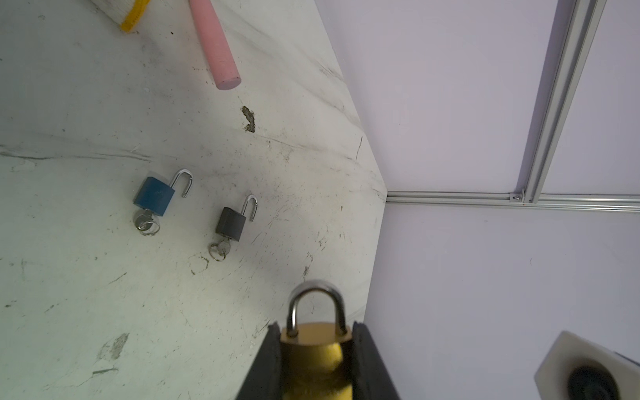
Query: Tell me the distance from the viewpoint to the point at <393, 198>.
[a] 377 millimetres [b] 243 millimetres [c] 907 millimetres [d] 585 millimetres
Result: [c] 907 millimetres
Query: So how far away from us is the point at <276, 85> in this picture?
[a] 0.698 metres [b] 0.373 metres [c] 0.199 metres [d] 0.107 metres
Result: [b] 0.373 metres
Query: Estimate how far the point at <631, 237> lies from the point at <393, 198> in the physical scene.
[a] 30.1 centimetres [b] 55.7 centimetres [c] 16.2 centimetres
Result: [b] 55.7 centimetres
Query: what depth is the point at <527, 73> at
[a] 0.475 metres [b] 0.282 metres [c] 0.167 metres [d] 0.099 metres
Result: [a] 0.475 metres
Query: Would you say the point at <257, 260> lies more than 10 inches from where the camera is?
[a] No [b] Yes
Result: [b] Yes
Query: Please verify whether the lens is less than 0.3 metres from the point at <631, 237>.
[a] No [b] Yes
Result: [a] No
